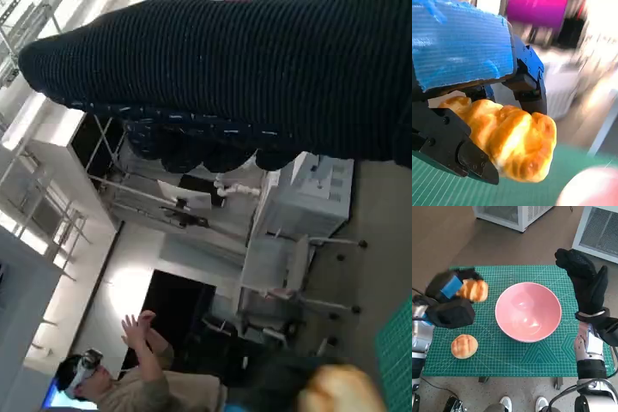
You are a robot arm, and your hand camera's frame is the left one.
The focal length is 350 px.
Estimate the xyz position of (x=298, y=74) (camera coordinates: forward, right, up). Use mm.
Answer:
(74, 19, 28)

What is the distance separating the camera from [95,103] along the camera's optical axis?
3.66 inches

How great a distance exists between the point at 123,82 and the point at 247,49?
0.107 ft

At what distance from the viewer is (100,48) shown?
0.087 metres

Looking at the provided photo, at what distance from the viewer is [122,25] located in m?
0.087

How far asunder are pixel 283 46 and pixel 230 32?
13mm

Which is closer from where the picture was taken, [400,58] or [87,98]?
[400,58]

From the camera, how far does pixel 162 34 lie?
8.2cm

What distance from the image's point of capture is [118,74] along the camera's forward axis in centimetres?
8.7

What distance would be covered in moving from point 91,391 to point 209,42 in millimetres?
1524

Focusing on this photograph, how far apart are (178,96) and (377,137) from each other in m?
0.045

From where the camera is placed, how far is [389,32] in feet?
0.216

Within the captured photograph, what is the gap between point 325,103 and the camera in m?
0.075

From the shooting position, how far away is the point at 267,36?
2.95 inches

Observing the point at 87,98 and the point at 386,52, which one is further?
the point at 87,98

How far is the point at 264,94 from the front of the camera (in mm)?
78

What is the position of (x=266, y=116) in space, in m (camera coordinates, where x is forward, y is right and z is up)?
(0.081, 0.014, 0.021)

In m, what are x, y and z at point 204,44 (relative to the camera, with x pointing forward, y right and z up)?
(0.079, 0.000, 0.037)

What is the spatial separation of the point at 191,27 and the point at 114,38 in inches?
0.84
